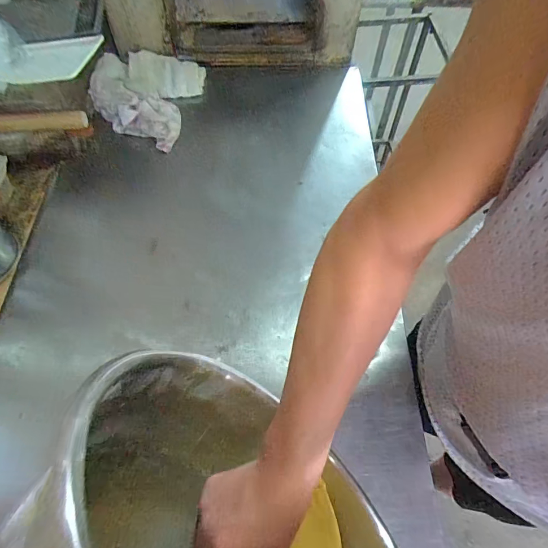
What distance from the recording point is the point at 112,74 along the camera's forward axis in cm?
83.6

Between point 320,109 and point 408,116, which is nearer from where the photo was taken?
point 320,109

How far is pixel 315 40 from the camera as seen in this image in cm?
95.5

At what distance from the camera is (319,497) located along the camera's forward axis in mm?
394

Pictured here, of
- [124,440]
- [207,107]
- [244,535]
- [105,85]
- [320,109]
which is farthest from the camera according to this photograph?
[320,109]

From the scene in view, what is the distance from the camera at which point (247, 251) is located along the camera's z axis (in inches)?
28.34

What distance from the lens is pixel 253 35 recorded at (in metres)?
0.975

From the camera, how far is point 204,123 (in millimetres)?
914

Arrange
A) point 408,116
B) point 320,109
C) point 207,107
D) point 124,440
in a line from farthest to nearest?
point 408,116 → point 320,109 → point 207,107 → point 124,440

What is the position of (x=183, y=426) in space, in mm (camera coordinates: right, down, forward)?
(-110, 186, 462)

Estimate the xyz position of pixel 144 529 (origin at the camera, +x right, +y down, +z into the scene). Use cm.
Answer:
(-15.4, 30.3, 45.0)

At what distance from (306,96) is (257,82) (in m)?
0.135

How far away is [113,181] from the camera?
0.779m

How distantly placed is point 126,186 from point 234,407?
52.9 cm

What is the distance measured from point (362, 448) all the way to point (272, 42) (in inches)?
38.00

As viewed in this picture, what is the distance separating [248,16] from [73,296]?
2.634 feet

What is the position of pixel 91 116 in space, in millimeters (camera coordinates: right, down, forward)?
(-394, -341, 819)

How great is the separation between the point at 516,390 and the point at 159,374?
31.8cm

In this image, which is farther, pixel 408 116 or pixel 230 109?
pixel 408 116

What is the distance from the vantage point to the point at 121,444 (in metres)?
0.432

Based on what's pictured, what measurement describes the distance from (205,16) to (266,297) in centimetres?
74.3

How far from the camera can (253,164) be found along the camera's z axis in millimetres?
901

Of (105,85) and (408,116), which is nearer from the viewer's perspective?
(105,85)
